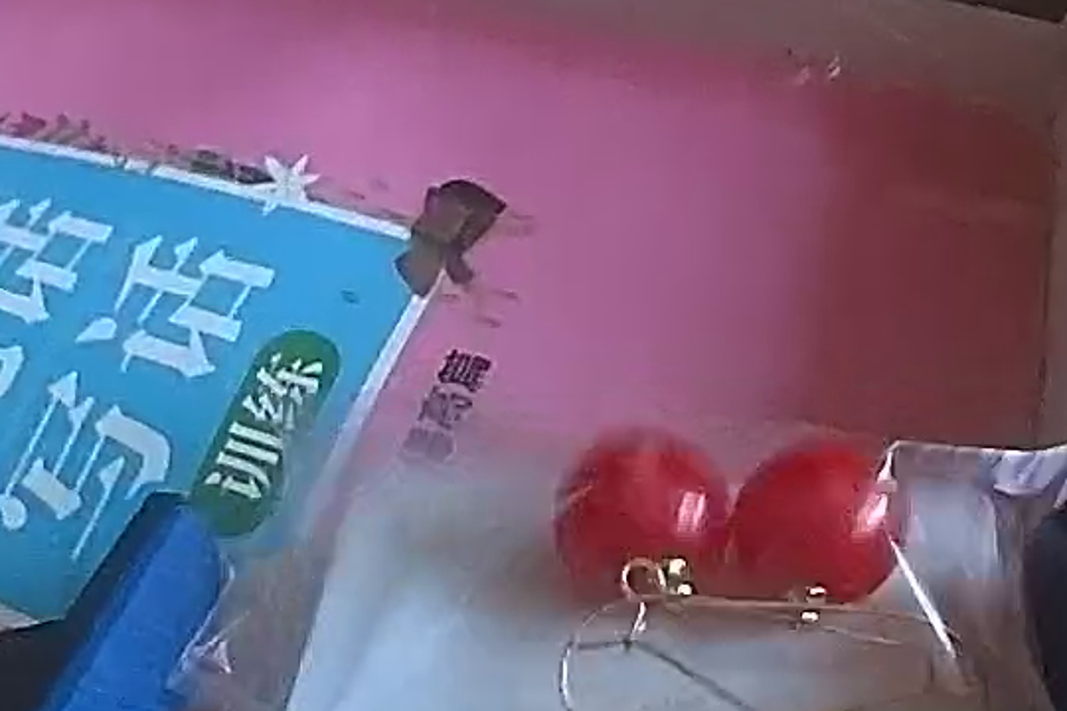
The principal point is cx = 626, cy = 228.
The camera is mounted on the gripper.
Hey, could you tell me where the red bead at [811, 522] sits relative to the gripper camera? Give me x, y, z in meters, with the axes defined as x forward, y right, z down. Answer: (0.110, 0.018, 0.030)
